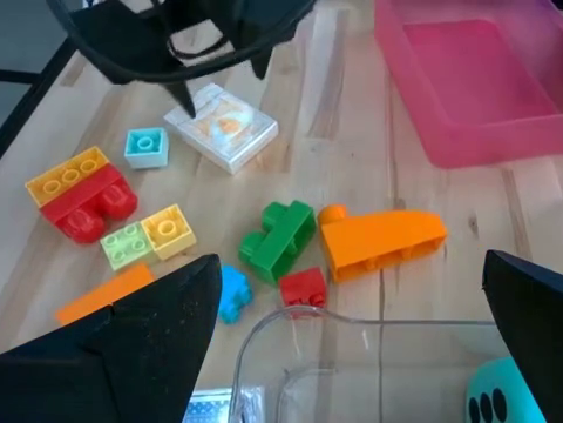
The gripper's remaining advance to be level with the small red plastic block at column 99, row 199 is 20 cm.
The hand is nearer to either the pink plastic tray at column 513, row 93 or the orange wedge-shaped plastic block at column 372, row 241, and that one is the orange wedge-shaped plastic block.
From the fingertips, the distance to the green plastic block at column 271, row 248 comes to 19 cm.
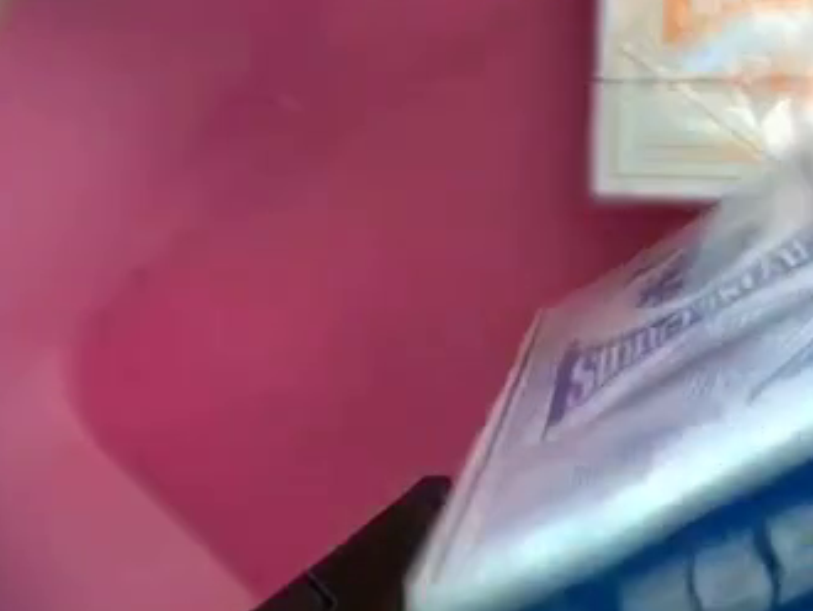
The gripper's remaining advance to be level with the orange-and-white card box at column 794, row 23 is 5 cm.
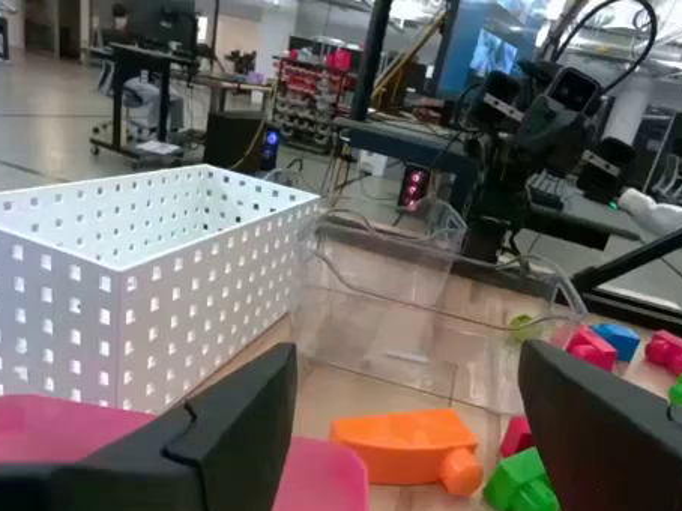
The gripper's remaining advance to be level with the orange block is 16 cm.
